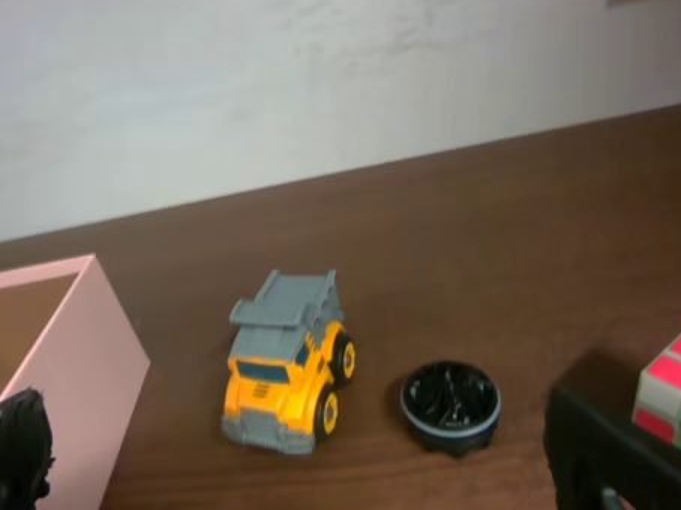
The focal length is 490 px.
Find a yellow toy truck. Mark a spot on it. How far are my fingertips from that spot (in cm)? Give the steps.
Where the fingertips would meet: at (282, 417), depth ~ 9.5 cm
Yellow toy truck: at (293, 350), depth ~ 26.5 cm
Forward = object depth - fingertip depth = 26.5 - 9.5 = 17.0 cm
Right of the fingertips ~ 0.5 cm
Down from the fingertips ~ 2.6 cm
Total distance = sqrt(forward**2 + right**2 + down**2) = sqrt(17.0**2 + 0.5**2 + 2.6**2) = 17.2 cm
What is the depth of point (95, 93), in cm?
58.8
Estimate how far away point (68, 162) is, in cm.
63.2
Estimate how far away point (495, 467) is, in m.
0.247
